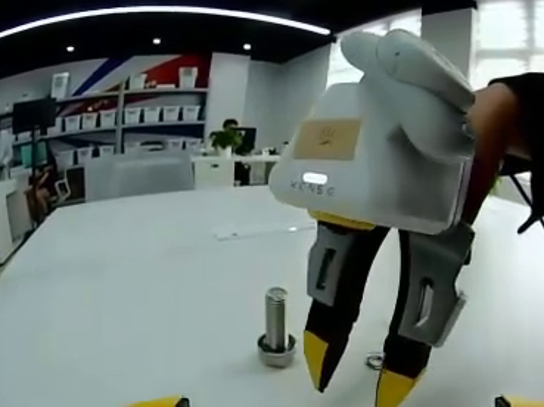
| the spot at pixel x=111, y=92 depth estimate | 4.61 m |
| the spot at pixel x=214, y=367 observed depth | 0.24 m |
| the spot at pixel x=535, y=242 vs the spot at pixel x=154, y=123 nearer | the spot at pixel x=535, y=242 |
